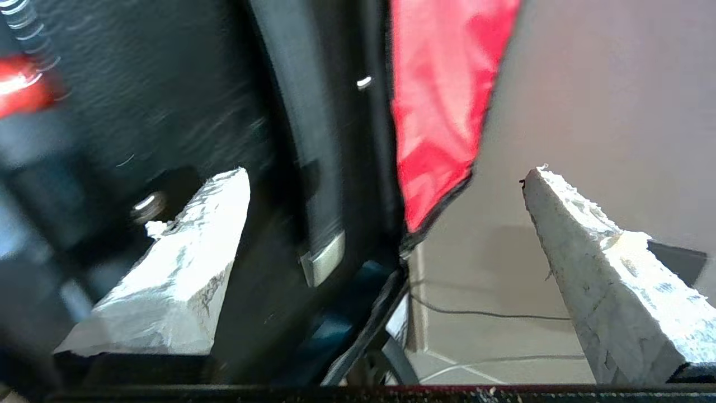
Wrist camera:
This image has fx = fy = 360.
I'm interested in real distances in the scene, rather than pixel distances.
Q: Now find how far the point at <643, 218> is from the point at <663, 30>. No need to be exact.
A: Around 20 centimetres, point to point.
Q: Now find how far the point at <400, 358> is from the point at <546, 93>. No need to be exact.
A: Around 47 centimetres, point to point.
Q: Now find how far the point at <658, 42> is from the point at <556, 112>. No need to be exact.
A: Around 10 centimetres, point to point.
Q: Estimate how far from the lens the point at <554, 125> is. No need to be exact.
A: I'd say 40 centimetres.
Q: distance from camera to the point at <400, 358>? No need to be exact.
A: That's 62 centimetres.
